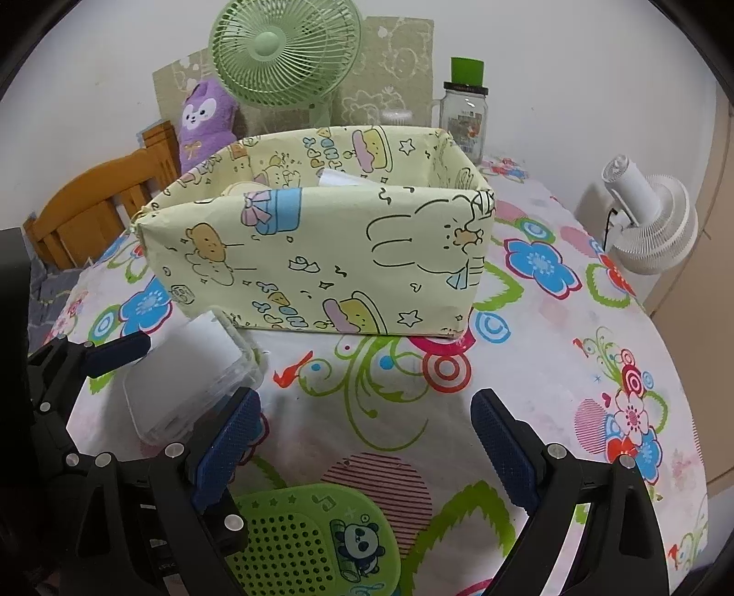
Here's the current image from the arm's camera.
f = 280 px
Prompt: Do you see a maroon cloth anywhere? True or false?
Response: False

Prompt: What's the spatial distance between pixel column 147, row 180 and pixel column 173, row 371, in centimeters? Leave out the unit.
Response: 68

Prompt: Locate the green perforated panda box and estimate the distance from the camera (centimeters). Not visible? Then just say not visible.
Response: column 317, row 541, 9 centimetres

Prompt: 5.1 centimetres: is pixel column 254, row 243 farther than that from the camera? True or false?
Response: True

